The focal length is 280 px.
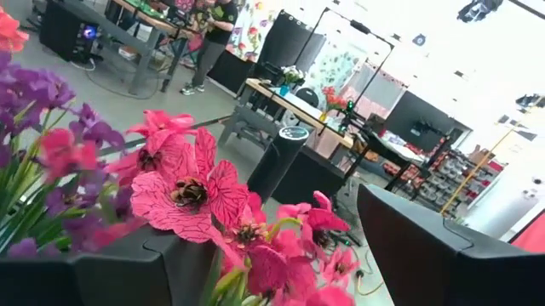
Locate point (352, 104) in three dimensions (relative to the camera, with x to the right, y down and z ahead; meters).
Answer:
(0.877, -0.499, 2.993)

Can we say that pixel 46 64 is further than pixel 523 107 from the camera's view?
No

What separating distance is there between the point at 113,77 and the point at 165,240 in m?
3.60

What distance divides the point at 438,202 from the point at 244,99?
14.096ft

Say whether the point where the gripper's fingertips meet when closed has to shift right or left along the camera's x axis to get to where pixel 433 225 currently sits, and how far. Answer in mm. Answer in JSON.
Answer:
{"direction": "right", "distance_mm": 31}

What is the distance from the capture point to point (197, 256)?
0.08m

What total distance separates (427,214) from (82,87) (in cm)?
315.7

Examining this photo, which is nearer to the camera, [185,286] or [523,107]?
[185,286]

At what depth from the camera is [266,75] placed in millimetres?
2919

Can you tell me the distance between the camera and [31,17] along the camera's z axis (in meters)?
3.13

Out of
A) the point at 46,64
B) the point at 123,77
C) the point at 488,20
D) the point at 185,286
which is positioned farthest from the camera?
the point at 488,20

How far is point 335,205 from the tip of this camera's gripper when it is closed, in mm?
3111

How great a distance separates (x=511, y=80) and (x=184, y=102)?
459.5 cm

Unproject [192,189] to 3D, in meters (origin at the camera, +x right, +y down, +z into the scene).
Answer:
(-0.026, 0.013, 0.092)

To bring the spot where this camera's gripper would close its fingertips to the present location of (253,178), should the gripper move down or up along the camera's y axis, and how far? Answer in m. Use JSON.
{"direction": "down", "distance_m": 0.110}

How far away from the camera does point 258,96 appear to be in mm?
2861

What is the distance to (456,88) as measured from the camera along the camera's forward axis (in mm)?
4077

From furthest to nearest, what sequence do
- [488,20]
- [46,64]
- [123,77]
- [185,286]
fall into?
[488,20] > [123,77] > [46,64] > [185,286]

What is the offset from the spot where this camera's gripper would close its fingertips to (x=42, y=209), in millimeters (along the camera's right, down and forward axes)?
(-176, 24, 89)

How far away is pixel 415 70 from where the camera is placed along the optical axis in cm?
410.9

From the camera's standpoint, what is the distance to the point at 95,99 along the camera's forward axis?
8.269 feet

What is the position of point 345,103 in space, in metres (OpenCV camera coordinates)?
(0.782, -0.504, 2.914)

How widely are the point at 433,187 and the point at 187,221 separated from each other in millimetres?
5931

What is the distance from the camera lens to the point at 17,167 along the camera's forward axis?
0.736 ft

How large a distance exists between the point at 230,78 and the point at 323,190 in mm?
3045

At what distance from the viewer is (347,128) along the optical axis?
9.365ft
